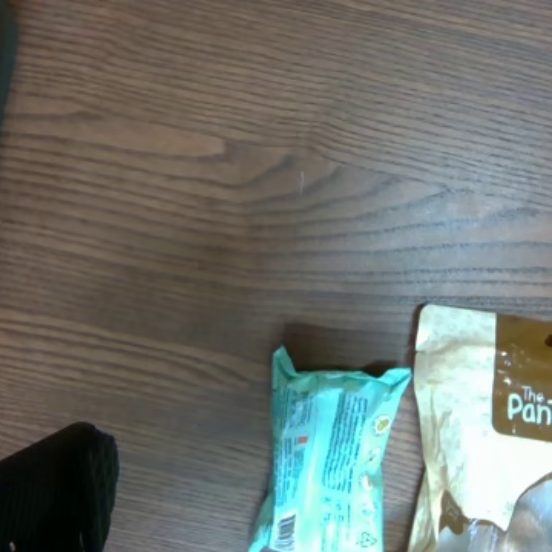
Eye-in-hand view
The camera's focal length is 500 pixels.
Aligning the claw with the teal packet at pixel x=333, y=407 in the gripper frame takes 0.01 metres to the left and 0.11 metres down.
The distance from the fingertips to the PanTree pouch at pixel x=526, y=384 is 0.21 metres.
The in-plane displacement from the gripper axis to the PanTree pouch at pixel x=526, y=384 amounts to 0.10 metres to the right and 0.10 metres down.
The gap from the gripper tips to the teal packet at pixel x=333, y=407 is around 0.18 metres.
